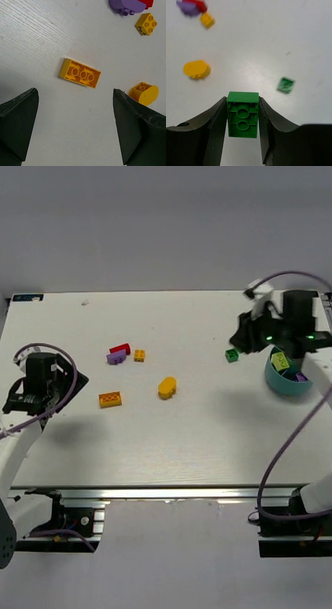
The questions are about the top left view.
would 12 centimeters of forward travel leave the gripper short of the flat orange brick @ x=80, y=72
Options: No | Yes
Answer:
No
